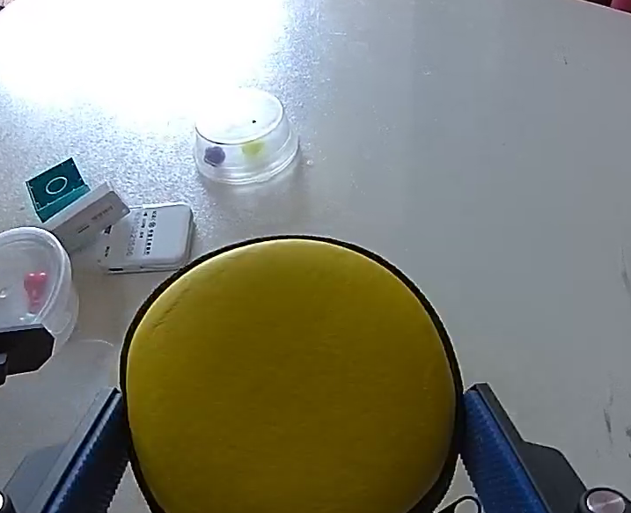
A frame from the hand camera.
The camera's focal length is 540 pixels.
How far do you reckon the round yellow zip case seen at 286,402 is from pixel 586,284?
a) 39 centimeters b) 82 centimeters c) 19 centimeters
c)
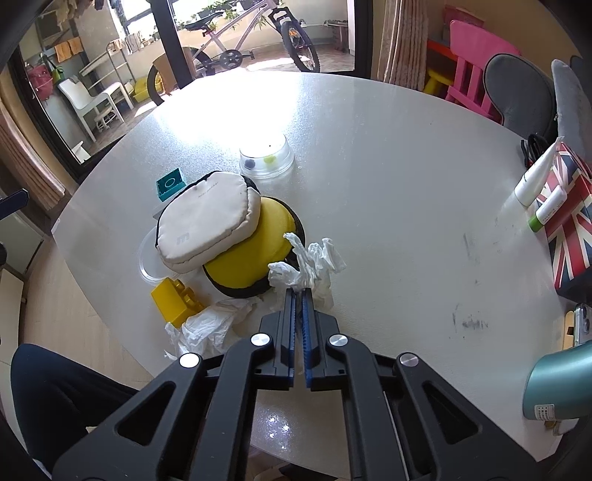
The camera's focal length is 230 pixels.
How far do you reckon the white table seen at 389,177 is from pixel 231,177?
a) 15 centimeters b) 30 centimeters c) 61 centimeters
a)
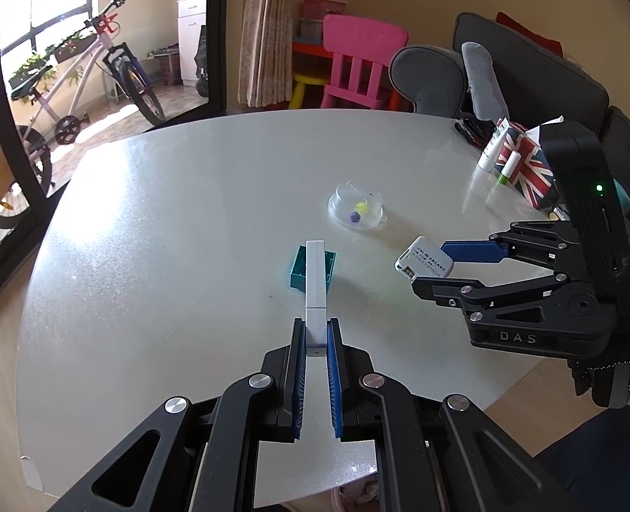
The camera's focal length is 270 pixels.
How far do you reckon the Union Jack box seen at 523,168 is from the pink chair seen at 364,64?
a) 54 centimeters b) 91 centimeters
b)
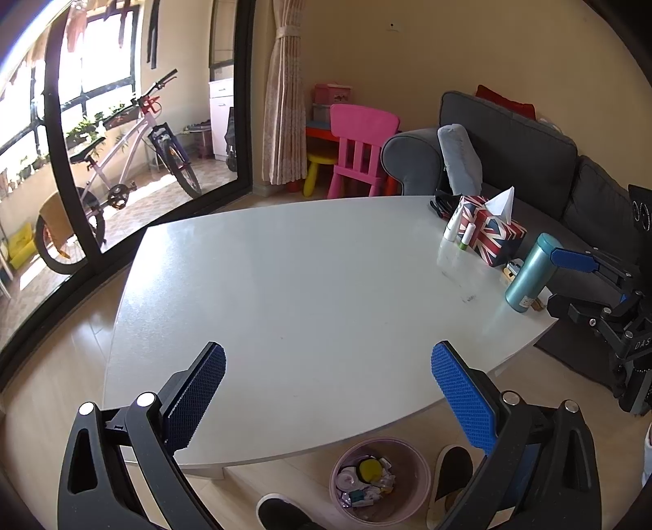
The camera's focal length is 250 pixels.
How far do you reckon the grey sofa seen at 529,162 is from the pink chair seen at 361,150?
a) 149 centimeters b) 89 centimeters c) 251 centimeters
b)
